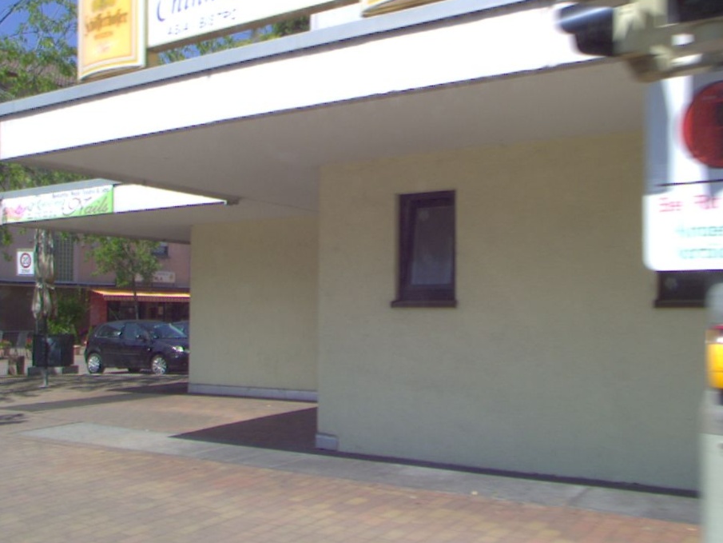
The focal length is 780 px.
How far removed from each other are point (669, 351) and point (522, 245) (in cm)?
143

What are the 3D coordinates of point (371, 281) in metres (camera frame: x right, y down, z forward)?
(0.09, 0.09, 7.42)

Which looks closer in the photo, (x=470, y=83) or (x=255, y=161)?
(x=470, y=83)

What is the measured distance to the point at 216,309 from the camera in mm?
12576

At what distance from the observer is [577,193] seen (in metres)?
6.40

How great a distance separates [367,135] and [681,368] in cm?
298

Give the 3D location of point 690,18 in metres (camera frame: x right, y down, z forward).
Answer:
(0.93, -0.69, 2.24)

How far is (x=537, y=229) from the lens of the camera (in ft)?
21.6

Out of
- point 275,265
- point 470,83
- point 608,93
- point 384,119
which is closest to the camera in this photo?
point 470,83

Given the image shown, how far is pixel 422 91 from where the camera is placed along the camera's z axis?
15.9ft

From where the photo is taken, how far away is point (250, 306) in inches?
481

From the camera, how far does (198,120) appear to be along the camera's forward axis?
5.79 metres

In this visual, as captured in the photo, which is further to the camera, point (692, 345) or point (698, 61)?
point (692, 345)

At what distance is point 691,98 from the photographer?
2.45m

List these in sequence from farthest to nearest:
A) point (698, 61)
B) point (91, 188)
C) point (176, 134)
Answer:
point (91, 188) > point (176, 134) > point (698, 61)

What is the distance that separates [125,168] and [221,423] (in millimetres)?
3092

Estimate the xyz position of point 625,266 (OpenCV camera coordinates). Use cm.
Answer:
(207, -4, 617)

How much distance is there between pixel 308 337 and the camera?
1161 centimetres

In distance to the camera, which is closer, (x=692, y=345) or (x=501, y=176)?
(x=692, y=345)

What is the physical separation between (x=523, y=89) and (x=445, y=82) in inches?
22.5

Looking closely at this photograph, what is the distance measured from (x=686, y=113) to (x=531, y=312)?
419 cm

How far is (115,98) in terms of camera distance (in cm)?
631

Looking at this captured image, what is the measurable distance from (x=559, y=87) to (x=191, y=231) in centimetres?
894
